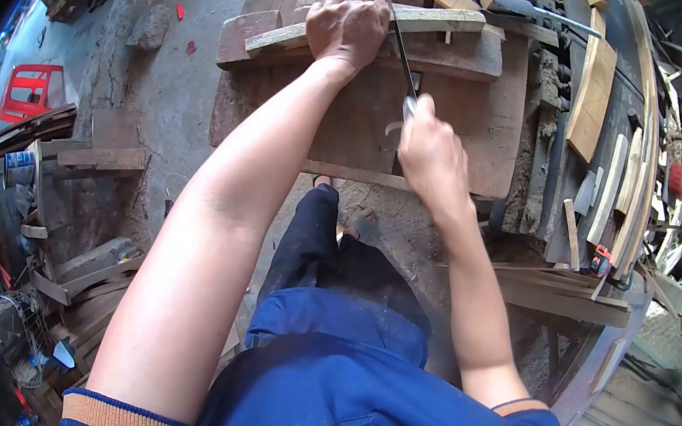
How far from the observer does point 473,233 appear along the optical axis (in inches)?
9.80

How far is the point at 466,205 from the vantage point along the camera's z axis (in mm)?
248

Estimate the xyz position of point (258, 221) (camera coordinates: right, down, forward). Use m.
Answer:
(-0.059, 0.005, 0.187)

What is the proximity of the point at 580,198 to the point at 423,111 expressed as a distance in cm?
42.6

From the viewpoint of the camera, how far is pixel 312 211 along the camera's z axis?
27.78 inches

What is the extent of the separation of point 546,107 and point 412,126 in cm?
41.0

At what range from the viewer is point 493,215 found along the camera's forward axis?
55.0 cm

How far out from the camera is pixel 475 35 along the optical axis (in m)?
0.284

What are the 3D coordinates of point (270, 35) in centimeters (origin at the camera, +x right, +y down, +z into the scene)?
(-9.3, -22.6, 28.1)

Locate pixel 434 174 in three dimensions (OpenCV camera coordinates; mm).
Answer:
(91, -39, 252)

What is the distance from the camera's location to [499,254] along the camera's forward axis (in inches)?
49.55

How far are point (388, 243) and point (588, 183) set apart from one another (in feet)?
3.033

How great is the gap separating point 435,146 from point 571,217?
0.396 metres

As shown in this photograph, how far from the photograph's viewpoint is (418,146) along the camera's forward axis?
0.257 metres

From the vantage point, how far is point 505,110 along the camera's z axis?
337 millimetres

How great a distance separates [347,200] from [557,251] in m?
0.896

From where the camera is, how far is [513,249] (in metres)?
1.203

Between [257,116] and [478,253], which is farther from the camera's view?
[478,253]

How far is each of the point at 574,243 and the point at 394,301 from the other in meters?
0.395
